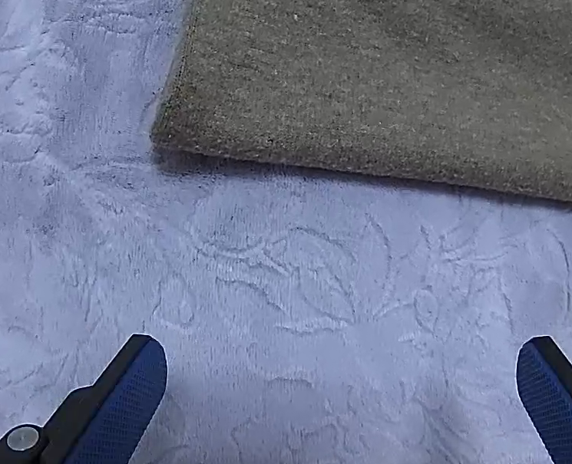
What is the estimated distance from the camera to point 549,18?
0.152 metres

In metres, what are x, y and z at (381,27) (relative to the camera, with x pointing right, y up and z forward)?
(0.032, 0.070, 0.150)

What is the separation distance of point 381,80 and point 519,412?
13.2cm

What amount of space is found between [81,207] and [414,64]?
0.123 meters

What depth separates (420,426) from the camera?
150 mm

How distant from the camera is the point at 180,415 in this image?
0.457ft

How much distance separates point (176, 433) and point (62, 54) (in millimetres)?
135

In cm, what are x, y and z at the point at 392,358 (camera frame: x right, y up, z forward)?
(3.5, -4.2, 15.1)

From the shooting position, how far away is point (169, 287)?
5.70 inches

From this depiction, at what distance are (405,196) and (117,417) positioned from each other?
0.117 m

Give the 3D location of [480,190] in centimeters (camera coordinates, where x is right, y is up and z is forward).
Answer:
(7.2, 1.5, 16.4)

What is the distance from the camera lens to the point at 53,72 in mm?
148

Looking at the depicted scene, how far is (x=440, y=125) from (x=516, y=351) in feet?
0.289

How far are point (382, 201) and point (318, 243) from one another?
0.027 meters

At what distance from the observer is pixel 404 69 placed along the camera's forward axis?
0.500 feet

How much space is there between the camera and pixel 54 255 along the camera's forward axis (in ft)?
0.460

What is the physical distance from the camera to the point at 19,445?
63mm

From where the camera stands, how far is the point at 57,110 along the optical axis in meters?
0.147
